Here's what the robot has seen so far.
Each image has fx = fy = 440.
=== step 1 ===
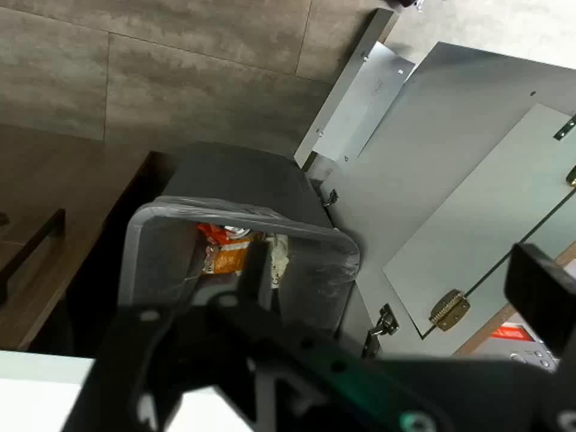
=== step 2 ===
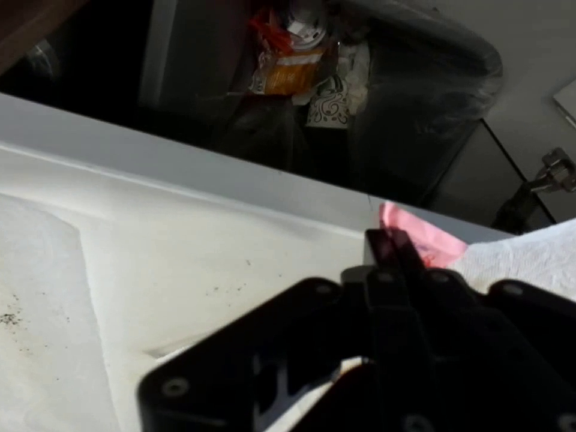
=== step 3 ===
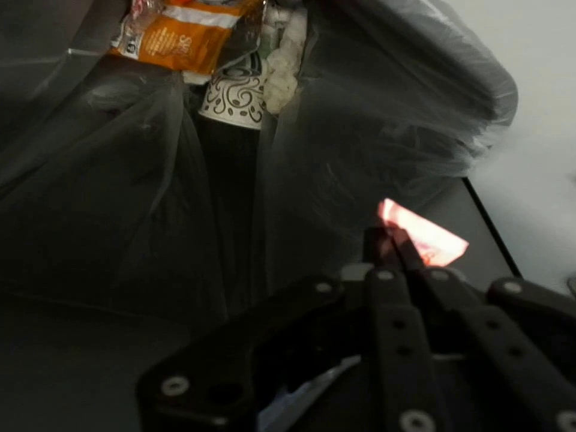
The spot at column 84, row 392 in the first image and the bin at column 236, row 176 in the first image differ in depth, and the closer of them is the spot at column 84, row 392 in the first image.
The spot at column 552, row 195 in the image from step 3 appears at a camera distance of 31.2 cm.
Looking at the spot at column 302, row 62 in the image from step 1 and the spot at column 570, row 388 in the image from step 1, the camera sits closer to the spot at column 570, row 388 in the image from step 1.
